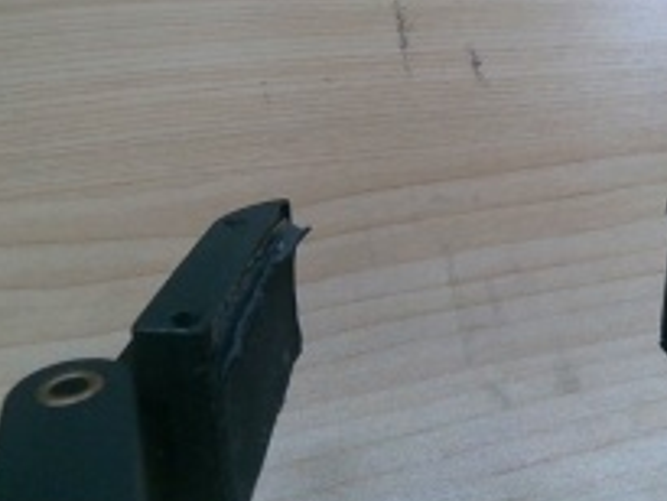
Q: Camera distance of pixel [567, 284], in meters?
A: It's about 0.170 meters away.
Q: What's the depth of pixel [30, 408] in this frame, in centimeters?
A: Pixel [30, 408] sits about 6.9 centimeters away.
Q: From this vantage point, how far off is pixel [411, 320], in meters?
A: 0.168 meters.
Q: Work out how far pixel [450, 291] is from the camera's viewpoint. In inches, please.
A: That's 6.7 inches.
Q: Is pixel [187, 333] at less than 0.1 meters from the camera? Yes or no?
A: Yes.
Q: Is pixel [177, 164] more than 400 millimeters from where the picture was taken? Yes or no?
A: No.
